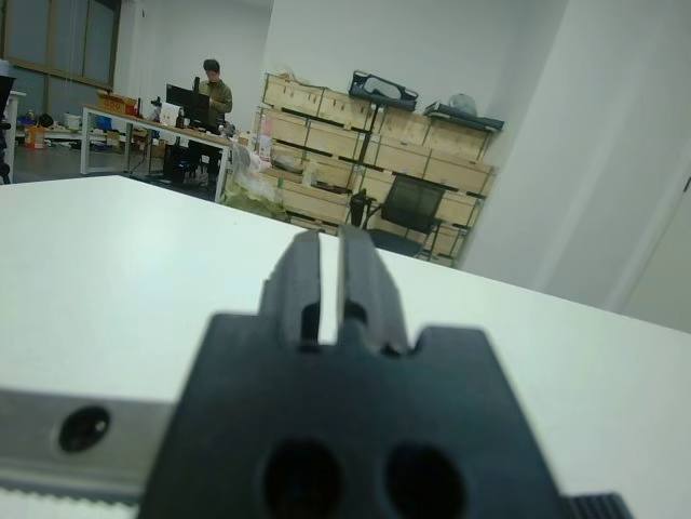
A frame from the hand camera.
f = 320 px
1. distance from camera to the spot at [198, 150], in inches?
The spot at [198, 150] lies at roughly 141 inches from the camera.
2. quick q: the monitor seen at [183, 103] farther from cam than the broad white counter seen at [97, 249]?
yes
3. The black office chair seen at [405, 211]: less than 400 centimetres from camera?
yes
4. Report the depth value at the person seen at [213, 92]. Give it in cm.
Looking through the camera, the person seen at [213, 92] is about 342 centimetres away.
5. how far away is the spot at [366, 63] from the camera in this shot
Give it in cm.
The spot at [366, 63] lies at roughly 305 centimetres from the camera.
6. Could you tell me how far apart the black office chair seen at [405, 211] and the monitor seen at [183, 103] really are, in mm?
The Euclidean distance from the black office chair seen at [405, 211] to the monitor seen at [183, 103] measures 2588 millimetres.
